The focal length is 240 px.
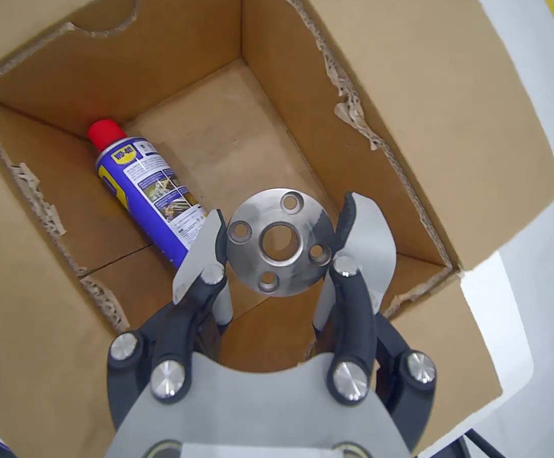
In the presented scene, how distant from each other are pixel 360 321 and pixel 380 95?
16.1 centimetres

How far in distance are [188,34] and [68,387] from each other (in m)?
0.30

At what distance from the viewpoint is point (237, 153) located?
0.31 m

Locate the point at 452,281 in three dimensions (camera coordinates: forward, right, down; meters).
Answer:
(0.188, 0.136, 0.041)

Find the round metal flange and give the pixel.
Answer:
(280, 244)

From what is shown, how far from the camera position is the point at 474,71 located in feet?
0.56

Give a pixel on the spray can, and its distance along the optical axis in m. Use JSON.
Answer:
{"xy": [147, 192], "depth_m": 0.235}

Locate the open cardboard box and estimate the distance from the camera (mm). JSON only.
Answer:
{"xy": [309, 56], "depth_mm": 174}

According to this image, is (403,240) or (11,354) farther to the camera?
(403,240)

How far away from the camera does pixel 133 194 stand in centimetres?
23.4

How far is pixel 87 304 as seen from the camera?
155 millimetres

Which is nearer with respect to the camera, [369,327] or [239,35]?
[369,327]

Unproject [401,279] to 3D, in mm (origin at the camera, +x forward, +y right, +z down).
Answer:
(211, 106, 43)

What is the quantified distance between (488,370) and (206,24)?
15.81 inches

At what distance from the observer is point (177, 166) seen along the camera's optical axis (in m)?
0.30

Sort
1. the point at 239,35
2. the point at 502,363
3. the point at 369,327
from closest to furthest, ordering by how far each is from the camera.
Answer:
the point at 369,327 < the point at 239,35 < the point at 502,363

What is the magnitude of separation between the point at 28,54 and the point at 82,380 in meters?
0.22

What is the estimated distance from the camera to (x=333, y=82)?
17.0 cm

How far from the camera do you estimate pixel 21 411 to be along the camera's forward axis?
5.92 inches

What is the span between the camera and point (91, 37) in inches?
6.07
